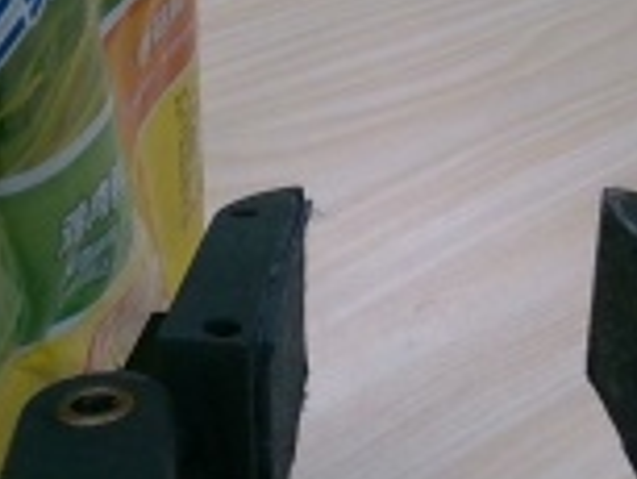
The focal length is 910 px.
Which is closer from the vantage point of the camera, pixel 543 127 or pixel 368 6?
pixel 543 127

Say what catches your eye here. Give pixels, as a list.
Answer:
- pouch [52,81]

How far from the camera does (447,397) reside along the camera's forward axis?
0.246 meters

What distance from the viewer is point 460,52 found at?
0.352 metres

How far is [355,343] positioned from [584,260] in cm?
8.5

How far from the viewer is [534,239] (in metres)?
0.290

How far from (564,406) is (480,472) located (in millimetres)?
34

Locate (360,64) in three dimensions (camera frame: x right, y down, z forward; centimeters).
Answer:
(1.6, -6.5, 33.9)

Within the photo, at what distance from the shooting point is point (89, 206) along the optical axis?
0.116 m

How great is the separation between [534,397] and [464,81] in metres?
0.138

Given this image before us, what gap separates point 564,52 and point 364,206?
127 millimetres

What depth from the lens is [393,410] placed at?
0.242 m

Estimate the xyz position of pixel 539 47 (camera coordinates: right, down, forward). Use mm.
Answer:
(90, -77, 361)

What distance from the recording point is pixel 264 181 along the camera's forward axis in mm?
293

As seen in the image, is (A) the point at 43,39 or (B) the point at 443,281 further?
(B) the point at 443,281

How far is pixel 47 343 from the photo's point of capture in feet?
0.379

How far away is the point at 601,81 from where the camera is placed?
1.153 ft

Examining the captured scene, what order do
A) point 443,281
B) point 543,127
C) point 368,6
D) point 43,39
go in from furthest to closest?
point 368,6 > point 543,127 > point 443,281 > point 43,39
